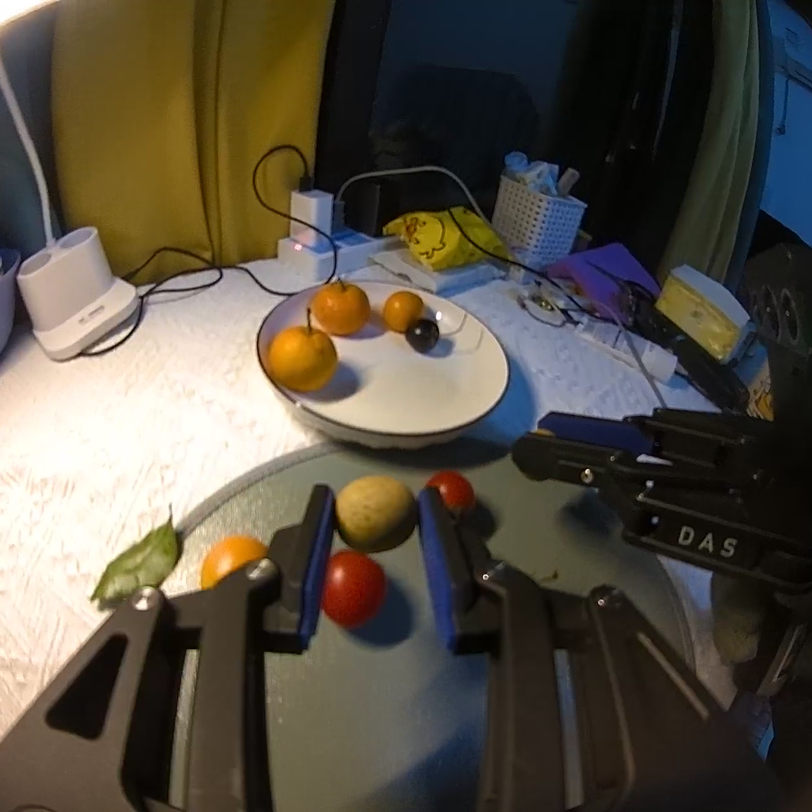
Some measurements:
Which lies at the greater depth: the green leaf or the dark round board?

the green leaf

Find the true width of the small brown-green round fruit.

2.5 centimeters

What's the depth of the small brown-green round fruit in this frame?

10.8 centimeters

